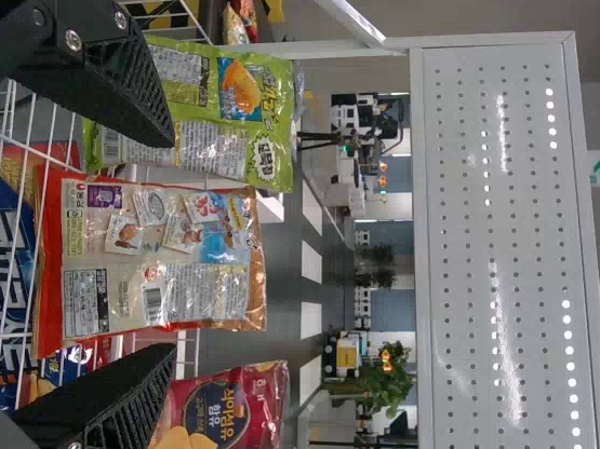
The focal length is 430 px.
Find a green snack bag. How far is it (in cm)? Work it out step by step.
Location: (229, 97)
Opposite edges: (187, 168), (199, 44)
Apparent span = √((199 − 187)² + (168 − 44)²) = 125 px
True span ≈ 13.9 cm
Distance = focal length × true span ÷ apparent span = 430 × 13.9 ÷ 125 = 47.8 cm
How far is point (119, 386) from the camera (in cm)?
11.7
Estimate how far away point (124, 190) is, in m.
0.413
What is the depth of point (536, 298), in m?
0.447
